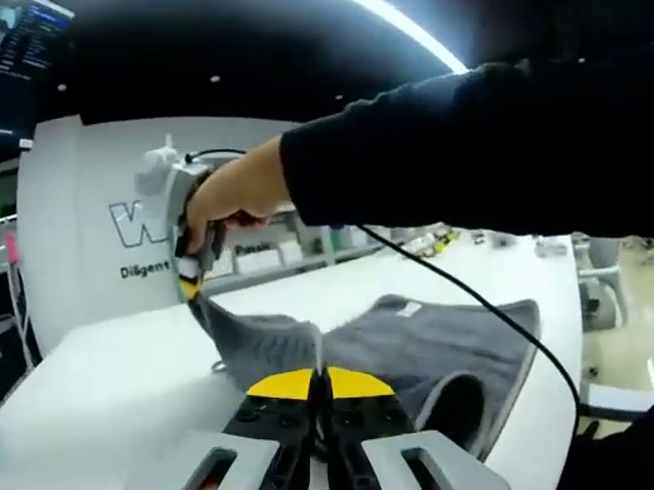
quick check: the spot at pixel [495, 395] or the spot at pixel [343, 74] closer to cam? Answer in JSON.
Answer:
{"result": "spot at pixel [495, 395]"}
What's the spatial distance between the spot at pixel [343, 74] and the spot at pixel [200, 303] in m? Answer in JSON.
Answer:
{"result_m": 3.21}
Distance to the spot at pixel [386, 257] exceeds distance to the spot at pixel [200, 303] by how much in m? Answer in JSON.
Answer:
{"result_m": 1.10}
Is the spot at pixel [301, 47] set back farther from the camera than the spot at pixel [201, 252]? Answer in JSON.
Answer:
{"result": true}
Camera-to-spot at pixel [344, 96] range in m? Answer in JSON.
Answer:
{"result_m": 3.18}
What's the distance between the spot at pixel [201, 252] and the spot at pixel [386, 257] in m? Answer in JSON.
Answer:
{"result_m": 1.22}
